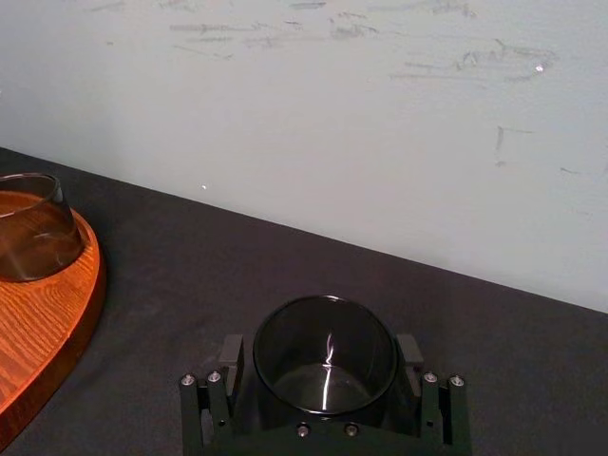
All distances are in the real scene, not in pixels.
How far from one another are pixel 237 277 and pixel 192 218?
0.350 feet

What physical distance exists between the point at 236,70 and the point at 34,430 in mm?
275

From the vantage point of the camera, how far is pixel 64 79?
38.9cm

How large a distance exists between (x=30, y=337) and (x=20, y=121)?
34.5 centimetres

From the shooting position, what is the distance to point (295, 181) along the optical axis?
33.8 cm

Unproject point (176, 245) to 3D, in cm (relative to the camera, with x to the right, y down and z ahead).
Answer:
(-11.7, 1.1, 33.6)

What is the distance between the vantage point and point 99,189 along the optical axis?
0.423m

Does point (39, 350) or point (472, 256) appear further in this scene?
point (472, 256)

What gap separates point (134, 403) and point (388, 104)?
0.832ft

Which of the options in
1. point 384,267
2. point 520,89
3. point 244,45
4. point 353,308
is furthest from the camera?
point 384,267

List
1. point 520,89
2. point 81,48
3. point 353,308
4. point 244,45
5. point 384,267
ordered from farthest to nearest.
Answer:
point 81,48 → point 384,267 → point 244,45 → point 520,89 → point 353,308

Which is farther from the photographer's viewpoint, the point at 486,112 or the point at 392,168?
the point at 392,168

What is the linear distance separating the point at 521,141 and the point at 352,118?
117 millimetres

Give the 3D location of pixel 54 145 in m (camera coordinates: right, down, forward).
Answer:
(-0.310, -0.109, 0.457)

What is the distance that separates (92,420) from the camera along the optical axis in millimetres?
203

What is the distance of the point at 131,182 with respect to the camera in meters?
0.433

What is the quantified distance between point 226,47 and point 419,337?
265 millimetres

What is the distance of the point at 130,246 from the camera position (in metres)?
0.334

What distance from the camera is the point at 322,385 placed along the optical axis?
0.203 meters

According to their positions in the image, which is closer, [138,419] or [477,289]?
[138,419]

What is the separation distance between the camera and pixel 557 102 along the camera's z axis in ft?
0.742

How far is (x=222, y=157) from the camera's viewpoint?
0.357 m

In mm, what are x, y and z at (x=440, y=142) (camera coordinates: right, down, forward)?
(96, -66, 268)
